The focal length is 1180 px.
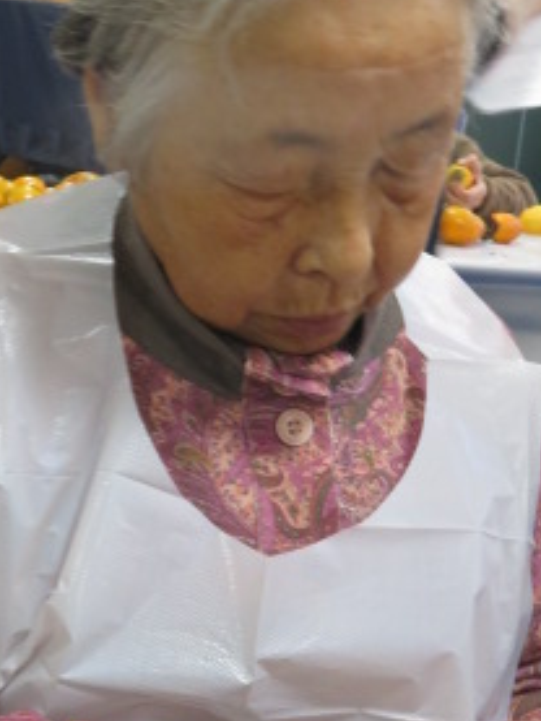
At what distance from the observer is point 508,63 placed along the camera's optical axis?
1002mm

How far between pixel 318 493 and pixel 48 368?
0.25 meters

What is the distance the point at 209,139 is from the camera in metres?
0.81

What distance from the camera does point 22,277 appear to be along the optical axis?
1001 mm

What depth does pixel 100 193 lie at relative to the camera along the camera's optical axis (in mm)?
1064

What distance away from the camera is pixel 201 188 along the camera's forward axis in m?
0.84

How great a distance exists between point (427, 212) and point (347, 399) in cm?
21

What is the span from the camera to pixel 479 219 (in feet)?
10.2

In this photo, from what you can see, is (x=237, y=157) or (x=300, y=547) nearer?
(x=237, y=157)

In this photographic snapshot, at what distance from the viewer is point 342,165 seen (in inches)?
31.6

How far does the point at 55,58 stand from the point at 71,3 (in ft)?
0.20

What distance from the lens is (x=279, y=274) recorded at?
870mm

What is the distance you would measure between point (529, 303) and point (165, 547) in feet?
7.16

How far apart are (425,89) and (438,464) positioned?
36cm

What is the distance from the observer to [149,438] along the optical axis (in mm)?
959

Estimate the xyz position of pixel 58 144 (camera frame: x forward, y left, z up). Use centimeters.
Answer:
(538, 94, 95)

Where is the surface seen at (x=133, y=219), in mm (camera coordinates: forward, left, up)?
(1012, 115, 117)

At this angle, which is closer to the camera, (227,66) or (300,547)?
(227,66)

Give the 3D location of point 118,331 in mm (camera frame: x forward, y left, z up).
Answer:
(997, 127, 23)

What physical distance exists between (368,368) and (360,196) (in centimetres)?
26
